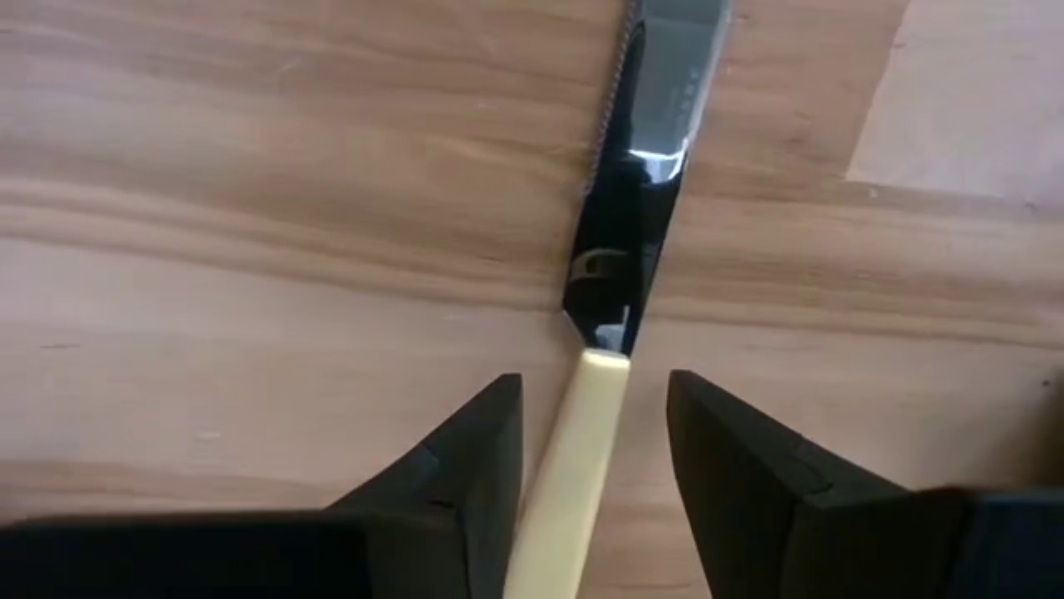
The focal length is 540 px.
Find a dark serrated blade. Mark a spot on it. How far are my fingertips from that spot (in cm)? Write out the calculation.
Where the fingertips would meet: at (592, 393), depth ≈ 10.9 cm
Dark serrated blade: at (674, 30), depth ≈ 9.1 cm
Forward = object depth − fingertip depth = 9.1 − 10.9 = -1.8 cm
Right of the fingertips ≈ 1.2 cm
Down from the fingertips ≈ -6.5 cm
Distance = √(forward² + right² + down²) = √((-1.8)² + 1.2² + (-6.5)²) = 6.9 cm
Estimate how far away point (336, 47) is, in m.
0.090
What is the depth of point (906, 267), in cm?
11.1
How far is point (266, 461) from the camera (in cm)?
12.4
